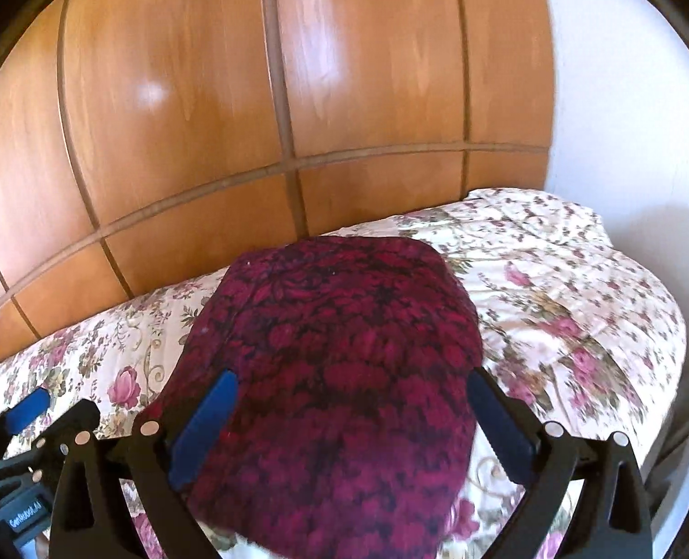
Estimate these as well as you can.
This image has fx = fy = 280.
Is the surface at 516,315 or is the surface at 167,238 the farther one from the camera?
1: the surface at 516,315
2: the surface at 167,238

2

Is the surface at 244,88 or is the surface at 497,142 the farther one from the camera?
1: the surface at 497,142
2: the surface at 244,88

1

Is the surface at 501,278 or is the surface at 387,207 the farther one from the camera?
1: the surface at 501,278
2: the surface at 387,207

2

What is the distance between the surface at 172,87 and the surface at 387,207, measured point to point?
1: 89 cm
2: 44 cm
3: 63 cm
4: 127 cm

2

How far apart are the surface at 497,142 and the surface at 244,88 in real space, point to point?
1: 209 cm
2: 107 cm
3: 54 cm
4: 411 cm

3

Please give distance of the surface at 167,238 from the surface at 516,315.
1: 101 cm
2: 15 cm
3: 29 cm
4: 54 cm

4

